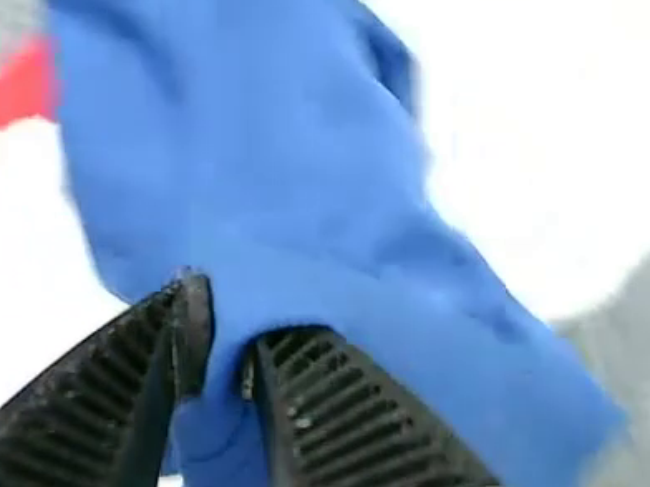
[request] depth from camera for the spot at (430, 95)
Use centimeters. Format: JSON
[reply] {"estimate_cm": 26.6}
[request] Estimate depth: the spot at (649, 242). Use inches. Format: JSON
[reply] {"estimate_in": 11.1}
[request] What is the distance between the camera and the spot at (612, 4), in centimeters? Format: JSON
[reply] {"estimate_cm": 27.8}
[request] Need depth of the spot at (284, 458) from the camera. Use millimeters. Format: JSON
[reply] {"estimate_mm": 93}
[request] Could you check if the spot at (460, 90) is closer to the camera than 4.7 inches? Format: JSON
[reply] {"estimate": false}
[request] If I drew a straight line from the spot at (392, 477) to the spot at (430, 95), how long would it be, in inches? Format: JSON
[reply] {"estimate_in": 7.7}
